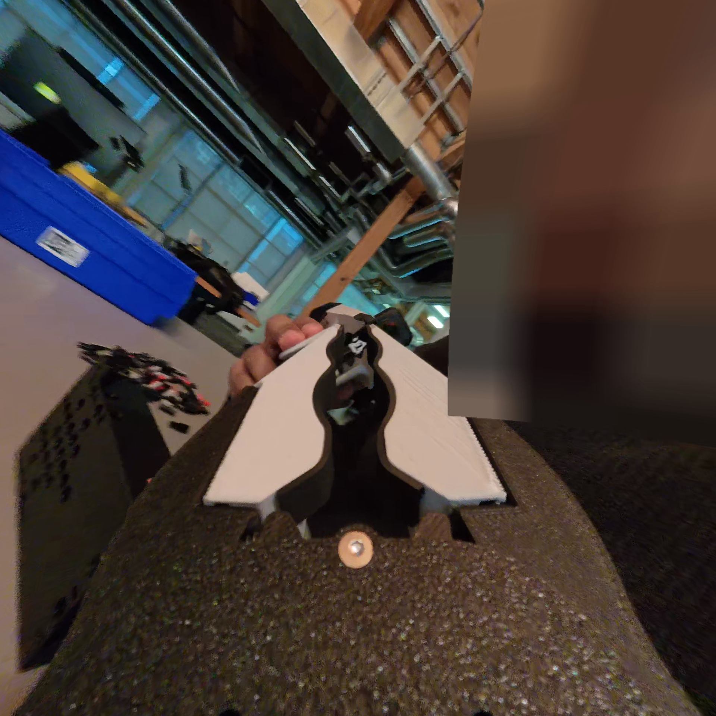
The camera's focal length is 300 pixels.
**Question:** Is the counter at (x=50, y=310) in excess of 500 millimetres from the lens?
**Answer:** no

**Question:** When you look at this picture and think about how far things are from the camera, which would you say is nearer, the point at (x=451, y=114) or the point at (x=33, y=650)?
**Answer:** point at (x=33, y=650)

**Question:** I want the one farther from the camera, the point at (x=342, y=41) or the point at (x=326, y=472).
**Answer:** point at (x=342, y=41)

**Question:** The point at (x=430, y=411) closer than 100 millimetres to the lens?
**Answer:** yes

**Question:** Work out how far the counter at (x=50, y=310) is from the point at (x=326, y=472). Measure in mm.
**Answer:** 387

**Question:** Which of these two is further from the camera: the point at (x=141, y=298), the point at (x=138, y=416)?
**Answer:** point at (x=141, y=298)

